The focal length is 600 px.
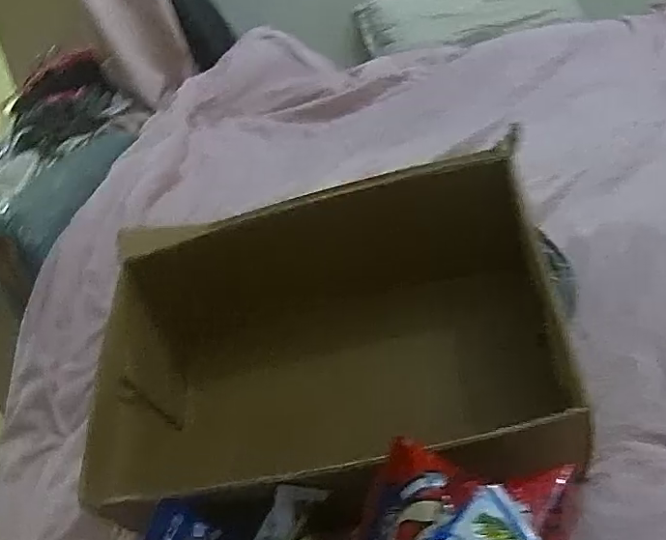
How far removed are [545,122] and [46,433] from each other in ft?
2.33

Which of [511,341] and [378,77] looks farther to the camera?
[378,77]

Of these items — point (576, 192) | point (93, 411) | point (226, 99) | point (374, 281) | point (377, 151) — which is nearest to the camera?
point (93, 411)

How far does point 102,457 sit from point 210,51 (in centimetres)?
121.5

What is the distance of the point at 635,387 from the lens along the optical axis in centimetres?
33.0

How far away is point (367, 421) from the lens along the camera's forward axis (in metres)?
0.38

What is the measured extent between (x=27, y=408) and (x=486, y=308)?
0.46 meters

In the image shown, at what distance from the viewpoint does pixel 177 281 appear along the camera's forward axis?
1.400 feet

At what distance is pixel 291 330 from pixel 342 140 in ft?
2.05

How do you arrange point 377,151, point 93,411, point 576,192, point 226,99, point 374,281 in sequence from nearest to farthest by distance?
point 93,411
point 374,281
point 576,192
point 377,151
point 226,99

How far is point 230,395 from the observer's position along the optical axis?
43.2cm

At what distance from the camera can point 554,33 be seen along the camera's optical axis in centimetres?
108.9

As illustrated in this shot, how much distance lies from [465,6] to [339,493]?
1589 mm

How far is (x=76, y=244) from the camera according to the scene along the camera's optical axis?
68.4cm

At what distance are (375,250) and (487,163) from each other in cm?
10.0

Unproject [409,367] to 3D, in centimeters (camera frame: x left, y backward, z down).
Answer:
(-5.1, -39.5, 6.6)

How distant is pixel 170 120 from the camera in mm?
957

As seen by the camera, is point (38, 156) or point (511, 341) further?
point (38, 156)

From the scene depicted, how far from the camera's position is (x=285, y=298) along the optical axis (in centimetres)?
44.6

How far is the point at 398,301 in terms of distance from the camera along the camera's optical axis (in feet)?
1.43

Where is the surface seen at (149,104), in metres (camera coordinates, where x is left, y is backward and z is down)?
(0.377, -1.127, -0.334)

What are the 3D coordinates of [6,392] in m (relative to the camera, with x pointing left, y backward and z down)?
(0.648, -1.018, 0.199)

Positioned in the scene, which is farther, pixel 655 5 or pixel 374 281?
pixel 655 5
